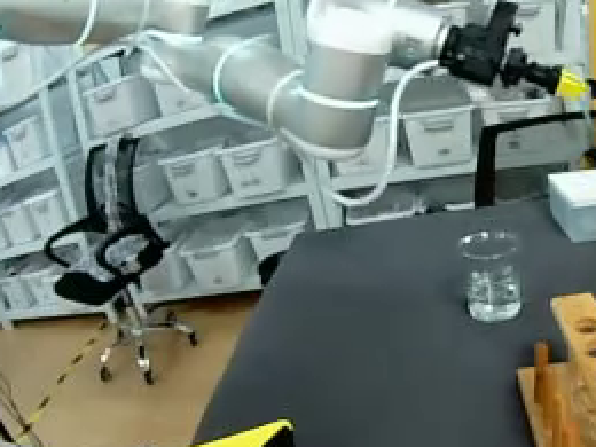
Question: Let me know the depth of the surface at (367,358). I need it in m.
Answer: around 0.488 m

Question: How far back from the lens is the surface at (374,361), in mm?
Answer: around 481 mm

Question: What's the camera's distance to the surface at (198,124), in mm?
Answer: around 2559 mm

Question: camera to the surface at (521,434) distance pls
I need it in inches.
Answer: around 12.8 in

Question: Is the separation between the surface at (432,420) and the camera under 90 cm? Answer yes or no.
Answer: yes

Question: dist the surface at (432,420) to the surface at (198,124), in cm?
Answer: around 238.5 cm

